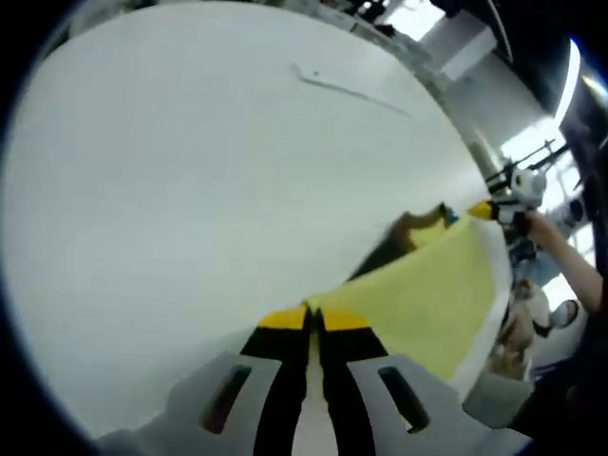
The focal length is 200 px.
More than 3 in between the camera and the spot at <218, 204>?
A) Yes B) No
A) Yes
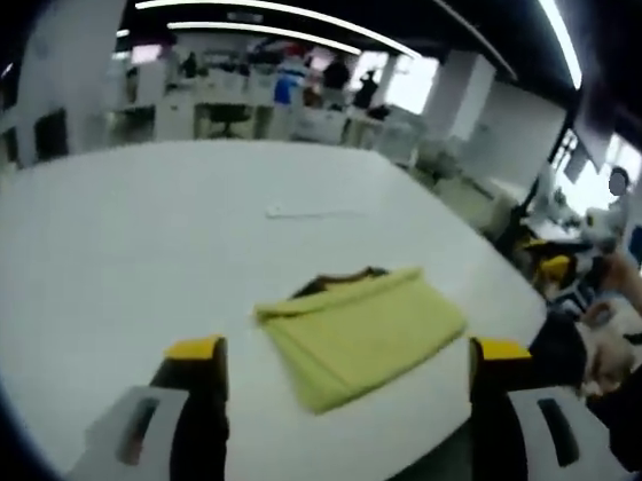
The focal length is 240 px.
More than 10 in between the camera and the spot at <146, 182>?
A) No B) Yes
B) Yes
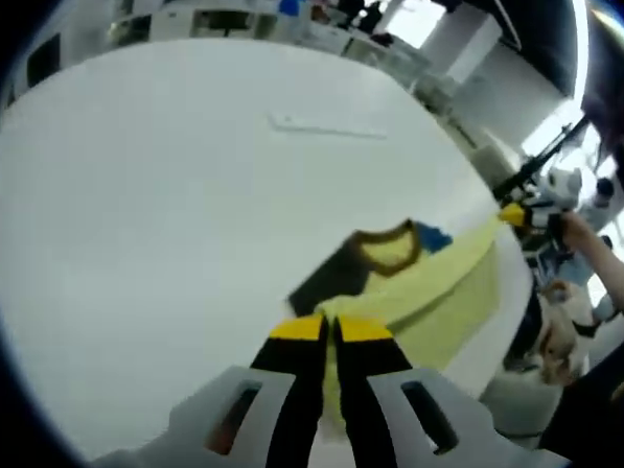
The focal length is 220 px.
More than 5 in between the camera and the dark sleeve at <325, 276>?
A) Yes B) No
A) Yes
